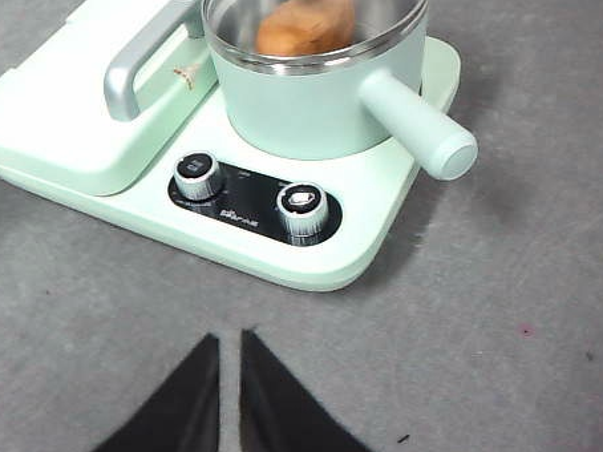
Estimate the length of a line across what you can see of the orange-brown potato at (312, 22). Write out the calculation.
Actual size ≈ 6.9 cm
Endpoints: (257, 36), (354, 12)
Size in pixels = √((354 − 257)² + (36 − 12)²) = 100 px
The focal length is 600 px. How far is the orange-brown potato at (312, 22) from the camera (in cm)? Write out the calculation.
Distance = focal length × actual size / size in pixels = 600 × 6.9 / 100 = 41.4 cm
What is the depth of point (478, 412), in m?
0.359
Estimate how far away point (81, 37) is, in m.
0.552
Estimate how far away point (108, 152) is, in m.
0.443
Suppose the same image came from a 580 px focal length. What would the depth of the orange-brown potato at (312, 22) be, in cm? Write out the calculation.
Distance = focal length × actual size / size in pixels = 580 × 6.9 / 100 = 40.0 cm
